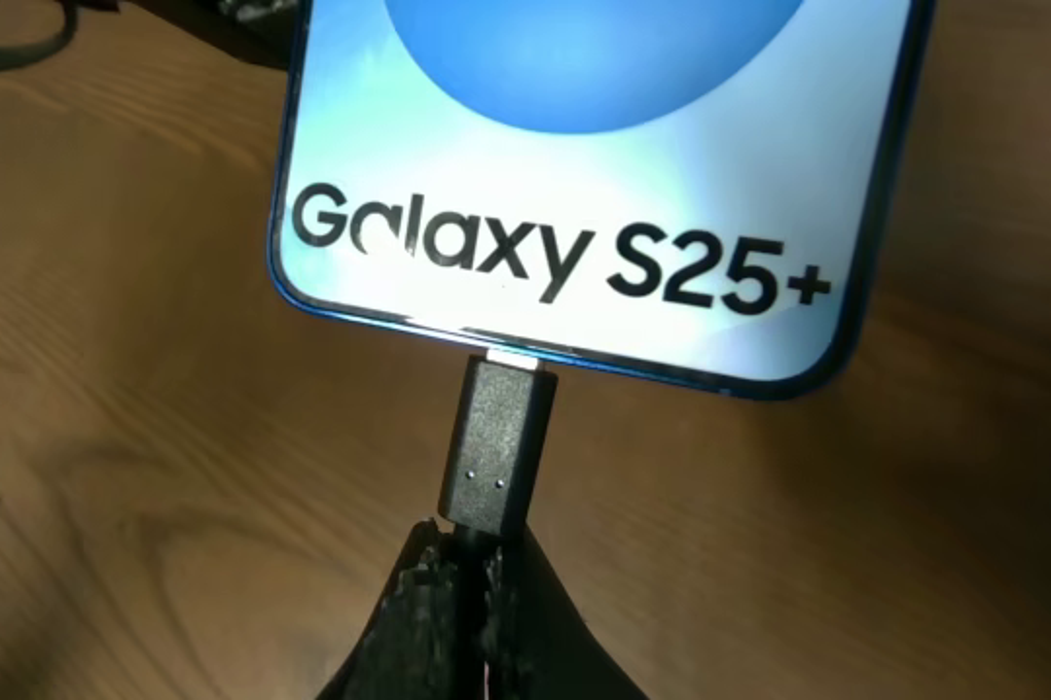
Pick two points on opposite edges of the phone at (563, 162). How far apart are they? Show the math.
Physical size ≈ 7.6 cm
Edges: (285, 125), (887, 205)
Size in the image = √((887 − 285)² + (205 − 125)²) = 607 px
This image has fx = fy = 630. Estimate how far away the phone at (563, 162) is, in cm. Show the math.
Distance from the camera = focal length × physical size / size in the image = 630 × 7.6 / 607 = 7.9 cm
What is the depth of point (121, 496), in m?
0.342
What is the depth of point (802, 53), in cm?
7.2
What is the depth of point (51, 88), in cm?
51.9
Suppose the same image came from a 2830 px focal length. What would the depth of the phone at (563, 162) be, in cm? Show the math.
Distance from the camera = focal length × physical size / size in the image = 2830 × 7.6 / 607 = 35.4 cm
